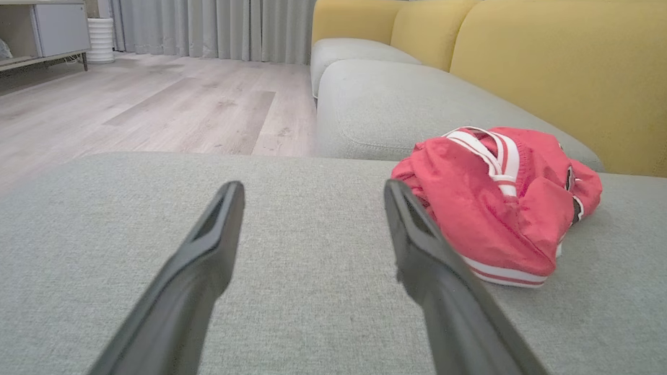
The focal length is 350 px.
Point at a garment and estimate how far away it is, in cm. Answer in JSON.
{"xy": [505, 192], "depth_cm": 24.3}
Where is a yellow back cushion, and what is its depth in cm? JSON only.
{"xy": [637, 65], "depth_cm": 69.3}
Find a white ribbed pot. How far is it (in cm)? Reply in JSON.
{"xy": [101, 55], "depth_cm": 288.8}
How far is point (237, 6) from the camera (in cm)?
346.2
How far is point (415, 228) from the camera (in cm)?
8.5
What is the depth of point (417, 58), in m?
2.051
